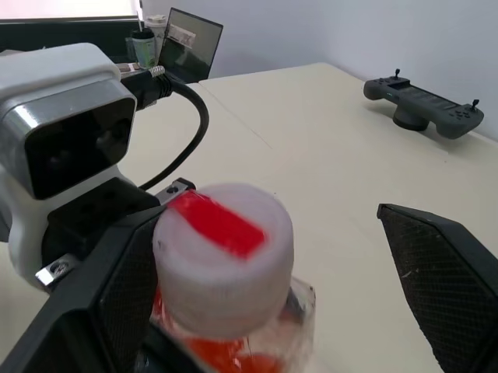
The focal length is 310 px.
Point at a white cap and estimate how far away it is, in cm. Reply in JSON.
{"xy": [220, 294], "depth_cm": 8.0}
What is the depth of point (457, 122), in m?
0.486
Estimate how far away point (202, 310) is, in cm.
8.2
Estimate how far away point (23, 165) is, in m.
0.094
